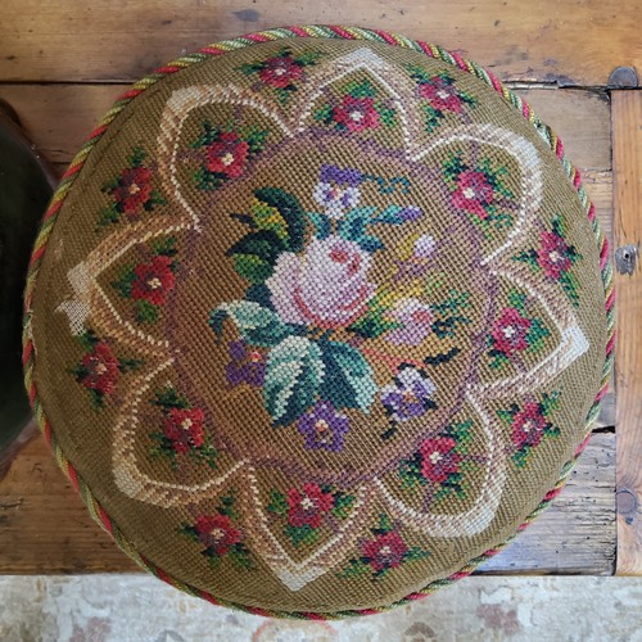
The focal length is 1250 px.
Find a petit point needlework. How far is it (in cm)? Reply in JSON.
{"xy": [317, 320], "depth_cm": 65.9}
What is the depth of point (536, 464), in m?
0.711
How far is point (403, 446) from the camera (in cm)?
67.0
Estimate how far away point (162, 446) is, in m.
0.683
